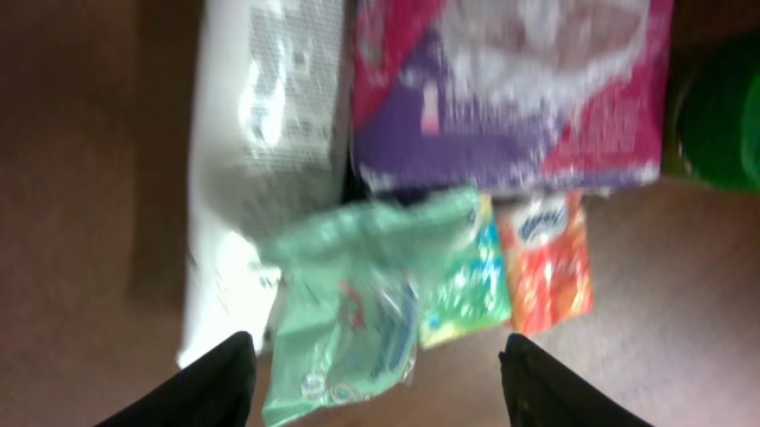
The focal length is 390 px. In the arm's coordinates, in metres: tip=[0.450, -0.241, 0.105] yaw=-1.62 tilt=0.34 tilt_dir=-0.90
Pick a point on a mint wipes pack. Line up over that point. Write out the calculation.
Mint wipes pack: pixel (365, 259)
Spot straight below the gripper: (341, 276)
Gap right in the image ≈ 0.010 m
Gap up in the image ≈ 0.005 m
Image right, in the arm's axes = (cos(yaw), sin(yaw)) = (cos(-1.62), sin(-1.62)) = (-0.049, -0.999)
Image up, in the arm's axes = (-sin(yaw), cos(yaw)) = (0.999, -0.049)
Move = gap right × image right + gap up × image up = 0.010 × (-0.049, -0.999) + 0.005 × (0.999, -0.049) = (0.005, -0.010) m
New position = tip + move = (0.450, -0.241) + (0.005, -0.010) = (0.455, -0.251) m
Distance to move = √(0.005² + (-0.010)²) = 0.011 m
Already lined up (within 0.02 m)? 0.011 < 0.02, so yes
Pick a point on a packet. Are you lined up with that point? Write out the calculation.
Packet: pixel (542, 224)
Spot straight below the gripper: (341, 276)
Gap right in the image ≈ 0.113 m
Gap up in the image ≈ 0.006 m
Image right, in the arm's axes = (cos(yaw), sin(yaw)) = (cos(-1.62), sin(-1.62)) = (-0.049, -0.999)
Image up, in the arm's axes = (-sin(yaw), cos(yaw)) = (0.999, -0.049)
Move = gap right × image right + gap up × image up = 0.113 × (-0.049, -0.999) + 0.006 × (0.999, -0.049) = (0.000, -0.113) m
New position = tip + move = (0.450, -0.241) + (0.000, -0.113) = (0.450, -0.354) m
Distance to move = √(0.000² + (-0.113)²) = 0.113 m
Lined up (within 0.02 m)? 0.113 ≥ 0.02, so no
